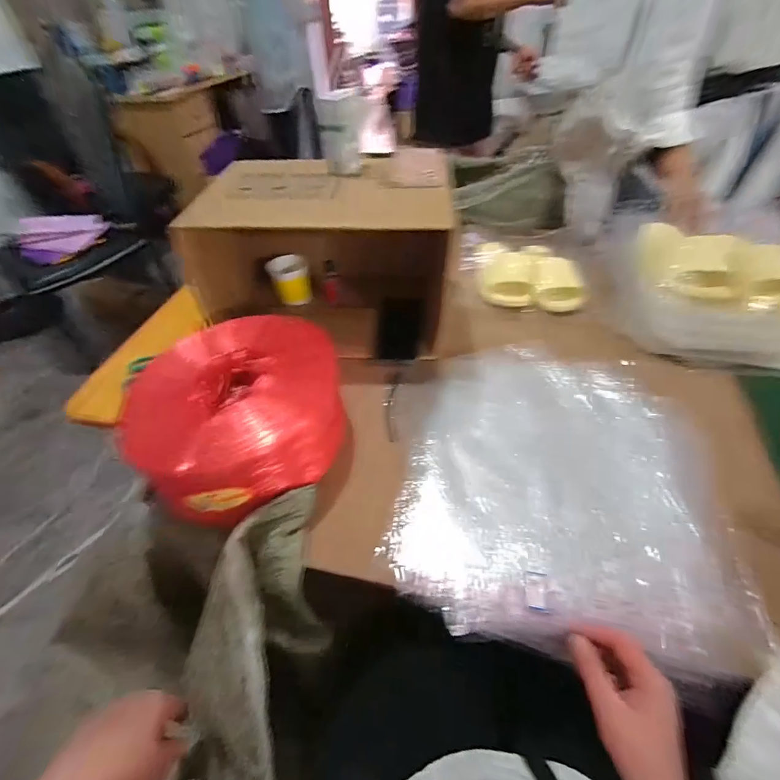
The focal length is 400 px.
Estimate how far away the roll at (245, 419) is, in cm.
54.6
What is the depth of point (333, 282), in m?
0.819
